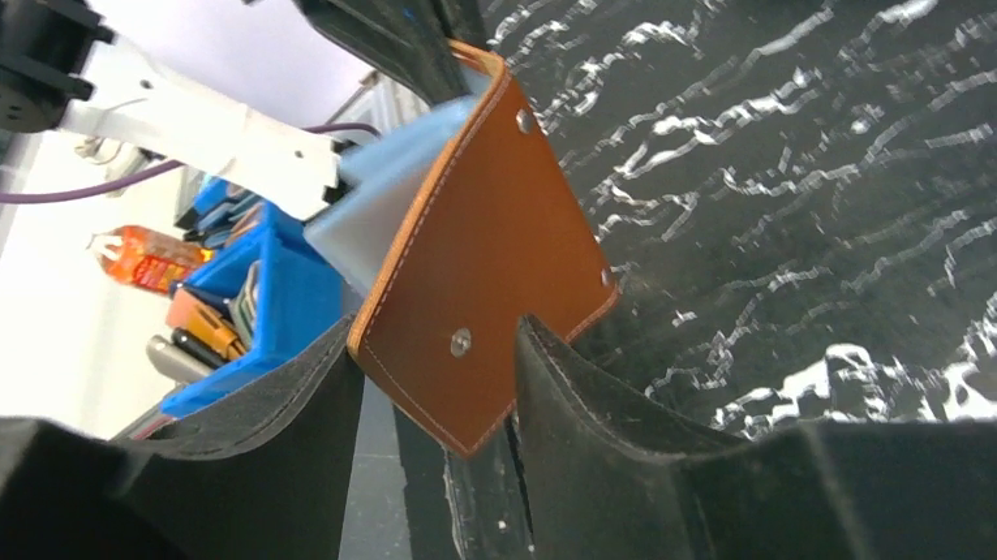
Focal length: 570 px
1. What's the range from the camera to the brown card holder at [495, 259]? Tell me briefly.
Looks like 159 millimeters.
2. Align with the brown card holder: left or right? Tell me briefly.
From what I can see, right.
